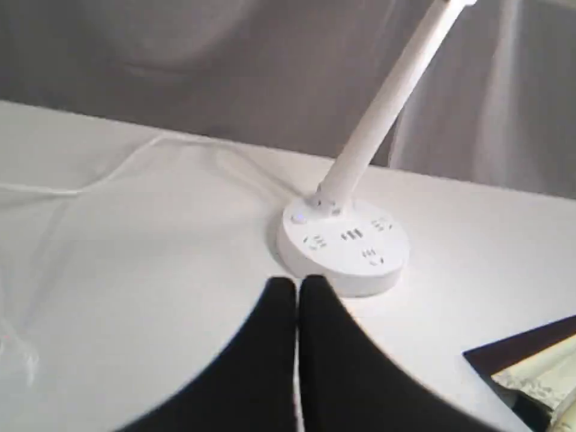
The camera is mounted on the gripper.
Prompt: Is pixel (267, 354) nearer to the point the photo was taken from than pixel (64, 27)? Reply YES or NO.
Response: YES

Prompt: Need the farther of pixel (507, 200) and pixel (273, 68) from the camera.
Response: pixel (273, 68)

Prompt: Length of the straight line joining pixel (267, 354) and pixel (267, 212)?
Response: about 0.559m

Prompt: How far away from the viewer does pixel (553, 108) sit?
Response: about 0.964m

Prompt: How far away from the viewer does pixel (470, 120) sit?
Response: about 0.980m

